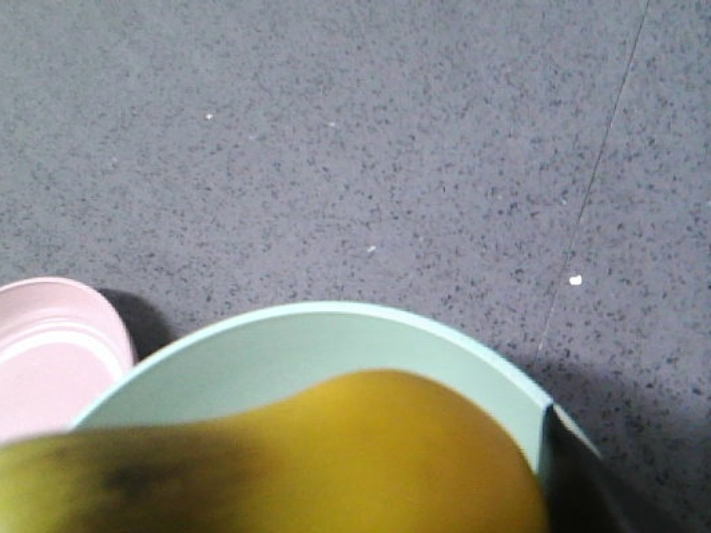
Q1. Hit the plate at (56, 343) sideways toward the nearest side edge of the frame. Which way is that, right or left?
A1. left

Q2. Rotate the picture 90 degrees anticlockwise: which edge, bottom or top, is the plate at (56, 343) now closer to?
A2. bottom

